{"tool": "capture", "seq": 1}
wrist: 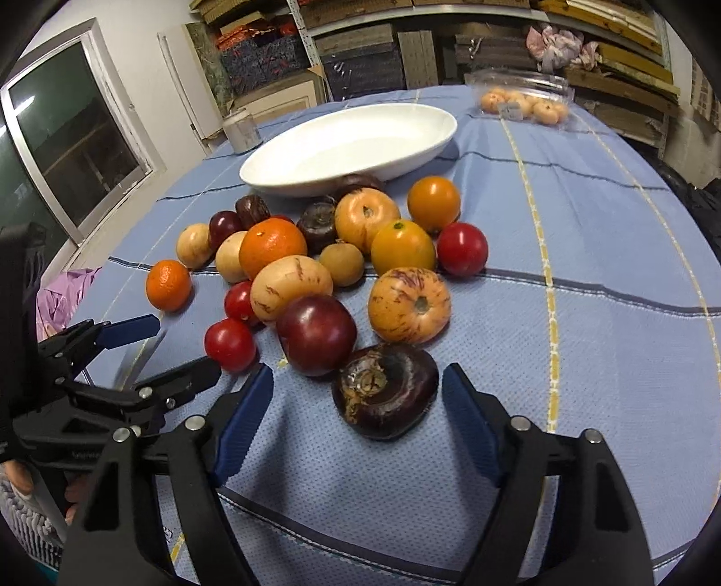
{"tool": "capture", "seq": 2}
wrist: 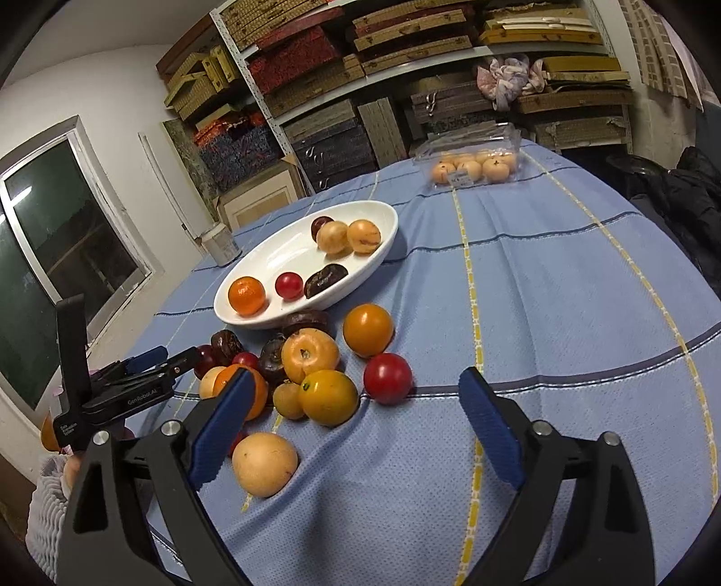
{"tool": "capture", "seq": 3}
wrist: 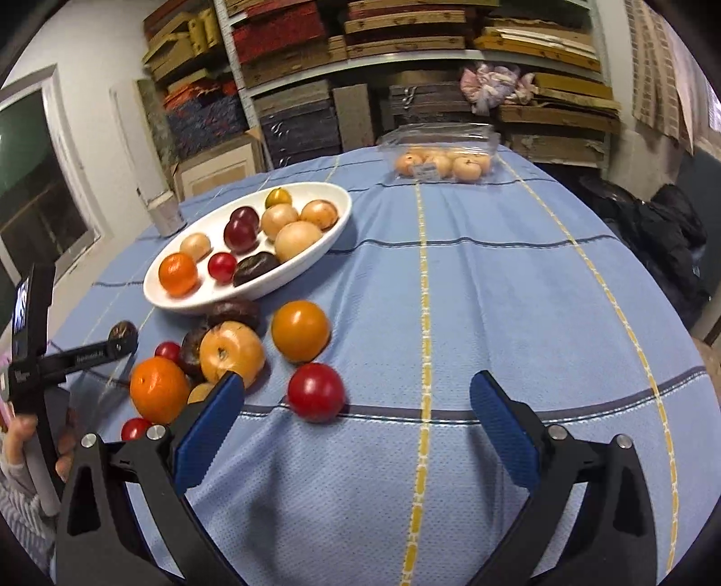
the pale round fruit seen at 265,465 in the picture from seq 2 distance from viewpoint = 14 centimetres.
